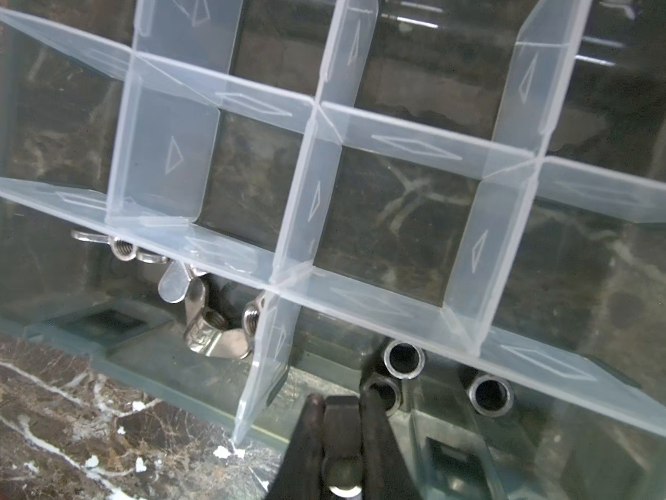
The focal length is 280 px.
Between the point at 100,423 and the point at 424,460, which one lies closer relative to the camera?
the point at 424,460

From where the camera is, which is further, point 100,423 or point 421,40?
point 100,423

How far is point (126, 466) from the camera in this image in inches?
7.81

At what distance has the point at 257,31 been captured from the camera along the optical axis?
152 millimetres

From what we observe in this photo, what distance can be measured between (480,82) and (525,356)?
0.388 feet

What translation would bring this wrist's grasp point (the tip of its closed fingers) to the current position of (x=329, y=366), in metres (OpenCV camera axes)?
(-0.004, 0.012, 0.067)

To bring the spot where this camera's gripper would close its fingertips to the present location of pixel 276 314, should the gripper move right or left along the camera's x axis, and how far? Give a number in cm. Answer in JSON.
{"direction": "left", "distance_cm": 2.5}

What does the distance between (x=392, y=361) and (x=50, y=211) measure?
16.0 cm

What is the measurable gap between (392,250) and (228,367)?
0.106 m

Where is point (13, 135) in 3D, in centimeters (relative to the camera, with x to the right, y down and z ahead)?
(-21.1, -7.1, 19.4)

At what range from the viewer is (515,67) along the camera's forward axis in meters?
0.121

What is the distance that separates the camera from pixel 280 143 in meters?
0.156

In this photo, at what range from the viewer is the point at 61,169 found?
0.619 feet

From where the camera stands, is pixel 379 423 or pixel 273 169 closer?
pixel 379 423

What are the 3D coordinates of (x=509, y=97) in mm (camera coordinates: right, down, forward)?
(79, -64, 121)

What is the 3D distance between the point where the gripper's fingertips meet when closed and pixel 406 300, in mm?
63

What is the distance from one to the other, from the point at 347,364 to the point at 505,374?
0.288 ft

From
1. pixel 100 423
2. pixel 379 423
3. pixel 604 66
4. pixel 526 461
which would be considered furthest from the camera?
pixel 100 423

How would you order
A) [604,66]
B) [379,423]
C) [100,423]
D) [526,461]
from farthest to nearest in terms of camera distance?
[100,423]
[526,461]
[604,66]
[379,423]

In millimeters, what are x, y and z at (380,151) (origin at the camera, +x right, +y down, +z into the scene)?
(24, -46, 139)

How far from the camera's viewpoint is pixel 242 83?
3.89 inches

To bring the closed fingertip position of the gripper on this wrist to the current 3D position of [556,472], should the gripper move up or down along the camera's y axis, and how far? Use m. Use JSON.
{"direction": "down", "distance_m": 0.051}

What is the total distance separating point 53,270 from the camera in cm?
19.6

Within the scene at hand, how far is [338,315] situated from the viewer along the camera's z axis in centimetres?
9.7

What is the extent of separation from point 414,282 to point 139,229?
129 millimetres

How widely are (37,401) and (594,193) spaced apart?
34.7 cm

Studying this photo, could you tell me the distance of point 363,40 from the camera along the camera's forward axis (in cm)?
12.6
